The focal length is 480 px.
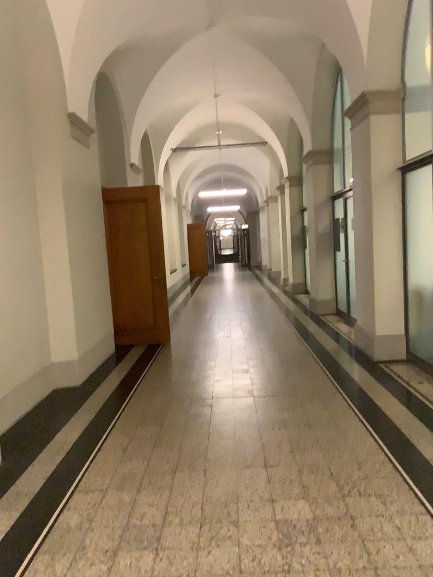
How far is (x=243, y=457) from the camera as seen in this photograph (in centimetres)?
331

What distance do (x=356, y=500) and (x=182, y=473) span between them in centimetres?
109

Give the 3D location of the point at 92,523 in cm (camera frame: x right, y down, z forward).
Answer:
(-68, 129, 262)

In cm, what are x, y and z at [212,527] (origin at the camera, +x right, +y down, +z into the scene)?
(-3, 126, 252)

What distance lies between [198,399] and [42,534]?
2.14 metres

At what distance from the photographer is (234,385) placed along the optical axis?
4855 millimetres

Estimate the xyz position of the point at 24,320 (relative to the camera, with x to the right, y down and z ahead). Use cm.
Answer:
(-183, 32, 457)

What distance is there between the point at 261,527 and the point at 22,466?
1801mm

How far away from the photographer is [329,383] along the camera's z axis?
15.8 ft

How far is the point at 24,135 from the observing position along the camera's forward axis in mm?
4789

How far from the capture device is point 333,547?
90.7 inches

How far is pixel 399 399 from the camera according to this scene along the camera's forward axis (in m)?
4.18

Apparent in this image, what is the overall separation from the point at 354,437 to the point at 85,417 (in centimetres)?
227

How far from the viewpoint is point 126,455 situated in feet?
11.2

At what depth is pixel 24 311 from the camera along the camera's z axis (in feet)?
15.0

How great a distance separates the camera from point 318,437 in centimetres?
356
